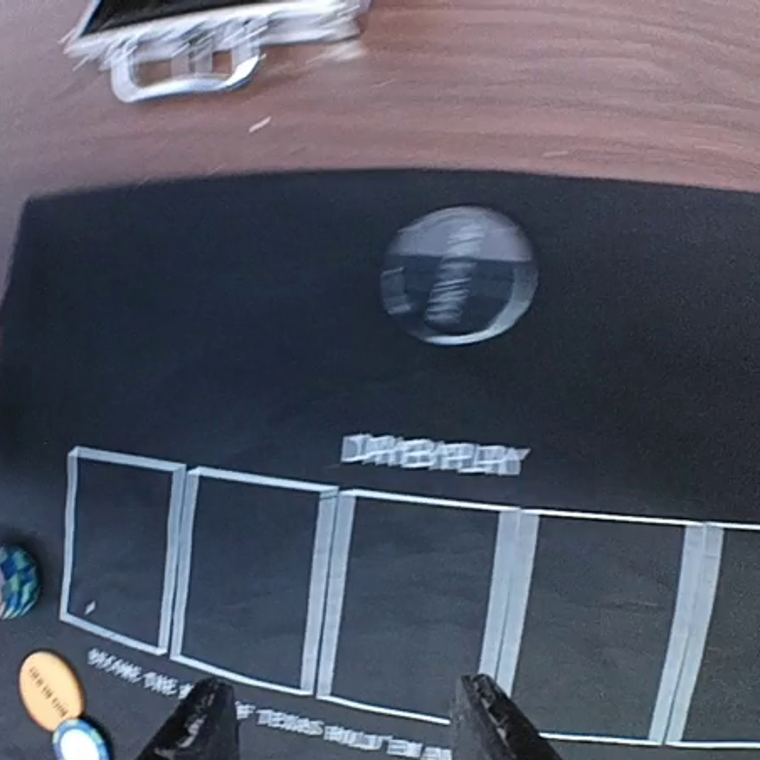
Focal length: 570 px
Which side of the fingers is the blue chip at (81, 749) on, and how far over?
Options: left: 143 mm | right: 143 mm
left: 143 mm
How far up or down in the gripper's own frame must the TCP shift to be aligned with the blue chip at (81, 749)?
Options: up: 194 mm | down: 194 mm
down: 194 mm
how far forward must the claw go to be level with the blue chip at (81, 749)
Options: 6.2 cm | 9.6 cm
9.6 cm
